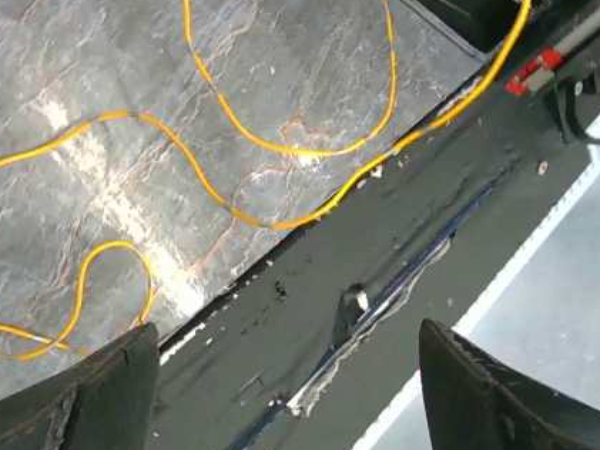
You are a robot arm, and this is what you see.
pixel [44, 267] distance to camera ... 0.19 m
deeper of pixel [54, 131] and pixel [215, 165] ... pixel [215, 165]
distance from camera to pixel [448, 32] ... 0.20 m
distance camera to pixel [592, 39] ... 0.18 m
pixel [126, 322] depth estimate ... 0.21 m
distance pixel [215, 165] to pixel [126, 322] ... 0.07 m
